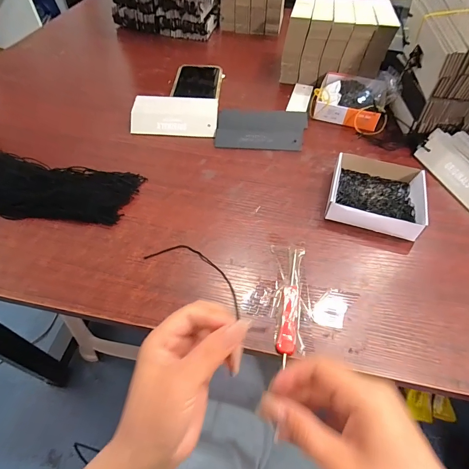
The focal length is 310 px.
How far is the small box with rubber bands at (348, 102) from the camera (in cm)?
50.5
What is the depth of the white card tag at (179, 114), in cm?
46.8
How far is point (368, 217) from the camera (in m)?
0.37
